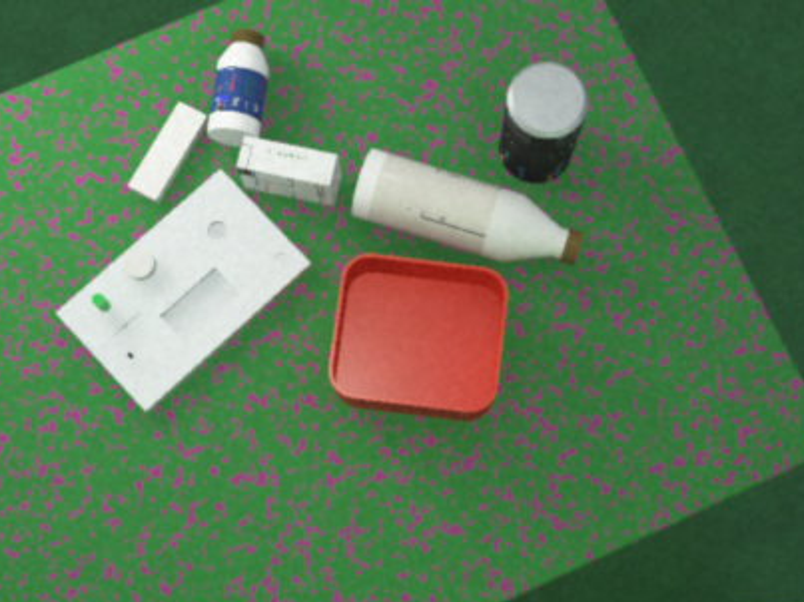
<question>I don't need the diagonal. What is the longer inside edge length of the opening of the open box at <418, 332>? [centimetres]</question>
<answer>13.6 centimetres</answer>
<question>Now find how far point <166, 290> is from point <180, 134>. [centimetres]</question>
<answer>14.4 centimetres</answer>
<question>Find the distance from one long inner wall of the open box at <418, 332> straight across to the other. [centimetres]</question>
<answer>11.9 centimetres</answer>
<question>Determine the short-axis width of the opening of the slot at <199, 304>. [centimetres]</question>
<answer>3.4 centimetres</answer>
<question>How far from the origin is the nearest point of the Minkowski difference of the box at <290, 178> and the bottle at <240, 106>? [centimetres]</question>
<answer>1.0 centimetres</answer>
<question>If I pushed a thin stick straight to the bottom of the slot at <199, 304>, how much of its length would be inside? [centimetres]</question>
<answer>0.8 centimetres</answer>
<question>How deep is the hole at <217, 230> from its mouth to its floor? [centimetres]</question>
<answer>0.6 centimetres</answer>
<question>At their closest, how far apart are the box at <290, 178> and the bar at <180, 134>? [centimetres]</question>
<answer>5.3 centimetres</answer>
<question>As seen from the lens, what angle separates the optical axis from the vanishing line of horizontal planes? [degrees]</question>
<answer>76°</answer>
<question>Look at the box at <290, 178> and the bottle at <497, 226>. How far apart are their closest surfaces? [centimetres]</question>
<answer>2.2 centimetres</answer>
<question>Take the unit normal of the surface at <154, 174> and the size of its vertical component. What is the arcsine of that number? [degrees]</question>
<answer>89°</answer>
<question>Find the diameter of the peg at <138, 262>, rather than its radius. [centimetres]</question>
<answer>2.7 centimetres</answer>
